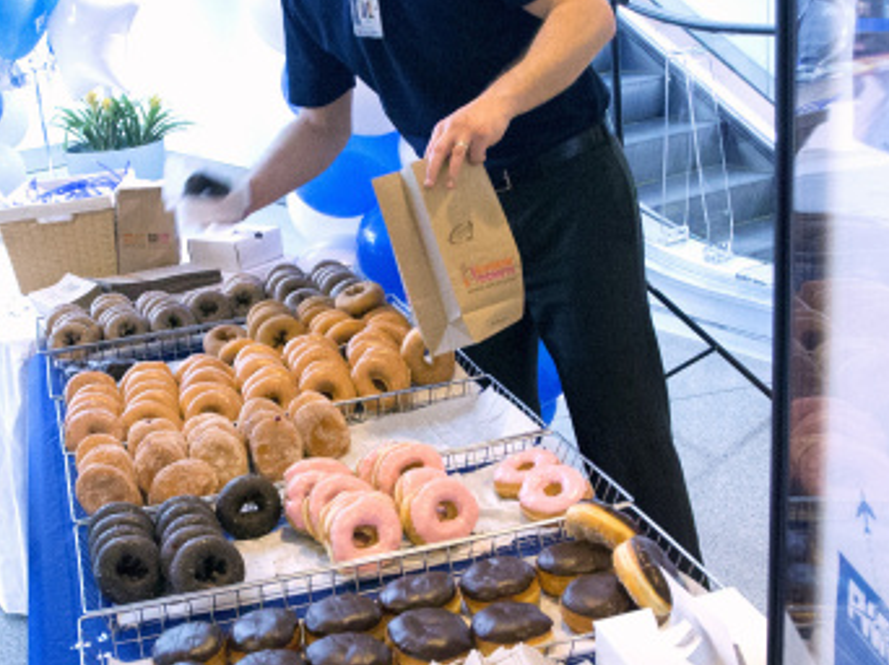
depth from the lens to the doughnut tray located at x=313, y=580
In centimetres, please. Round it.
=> 167 centimetres
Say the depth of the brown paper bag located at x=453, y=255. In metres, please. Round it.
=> 1.90 metres
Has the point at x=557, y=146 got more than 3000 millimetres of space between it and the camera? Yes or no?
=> No
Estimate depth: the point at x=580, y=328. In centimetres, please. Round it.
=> 230 centimetres
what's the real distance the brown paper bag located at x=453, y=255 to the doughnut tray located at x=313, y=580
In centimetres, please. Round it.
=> 48 centimetres
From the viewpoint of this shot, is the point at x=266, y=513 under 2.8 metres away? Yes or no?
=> Yes
